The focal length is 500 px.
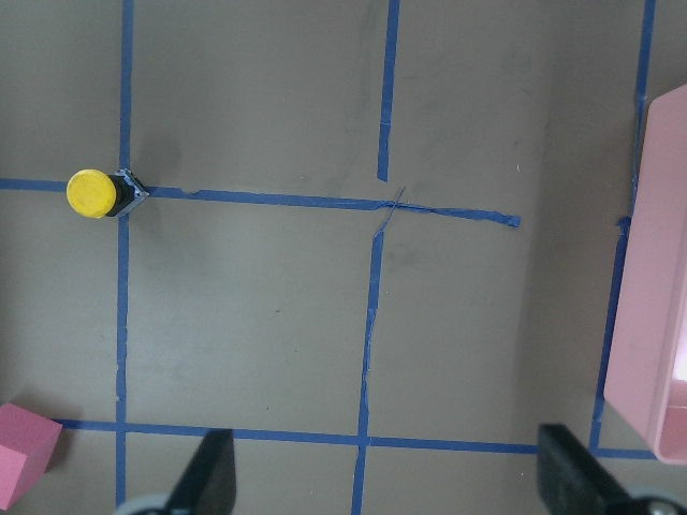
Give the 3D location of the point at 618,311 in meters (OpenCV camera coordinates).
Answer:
(0.266, 0.051, 0.483)

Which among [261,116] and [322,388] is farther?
[322,388]

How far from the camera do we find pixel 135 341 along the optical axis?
48.9cm

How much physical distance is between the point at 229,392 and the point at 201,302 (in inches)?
3.73

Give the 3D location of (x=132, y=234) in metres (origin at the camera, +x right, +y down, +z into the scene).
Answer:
(-0.203, -0.024, 0.476)

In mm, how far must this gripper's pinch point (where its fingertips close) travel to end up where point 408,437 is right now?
369

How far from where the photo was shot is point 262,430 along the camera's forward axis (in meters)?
0.502

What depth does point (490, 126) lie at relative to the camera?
18.33 inches

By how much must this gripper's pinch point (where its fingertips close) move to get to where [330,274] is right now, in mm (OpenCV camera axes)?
(-26, -43, 322)

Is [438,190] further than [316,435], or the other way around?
[316,435]

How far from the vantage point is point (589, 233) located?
1.573 ft

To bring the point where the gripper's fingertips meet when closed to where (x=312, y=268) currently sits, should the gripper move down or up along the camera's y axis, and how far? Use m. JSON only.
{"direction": "up", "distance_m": 0.049}

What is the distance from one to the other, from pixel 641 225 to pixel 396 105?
252 millimetres

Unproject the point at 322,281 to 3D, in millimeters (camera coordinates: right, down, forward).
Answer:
(-22, 22, 483)

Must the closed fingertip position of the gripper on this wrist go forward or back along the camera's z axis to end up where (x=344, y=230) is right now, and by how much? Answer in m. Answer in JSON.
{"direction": "forward", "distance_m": 0.316}

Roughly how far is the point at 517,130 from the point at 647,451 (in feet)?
1.157

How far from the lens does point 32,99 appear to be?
1.504 feet

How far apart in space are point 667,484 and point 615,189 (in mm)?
312

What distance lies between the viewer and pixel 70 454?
0.503m

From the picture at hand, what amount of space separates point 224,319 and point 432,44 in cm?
32.4

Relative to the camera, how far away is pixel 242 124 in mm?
463

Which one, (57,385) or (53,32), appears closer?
(53,32)

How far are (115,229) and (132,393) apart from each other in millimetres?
164

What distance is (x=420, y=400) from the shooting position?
50.0cm

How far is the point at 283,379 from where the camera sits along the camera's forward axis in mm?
496
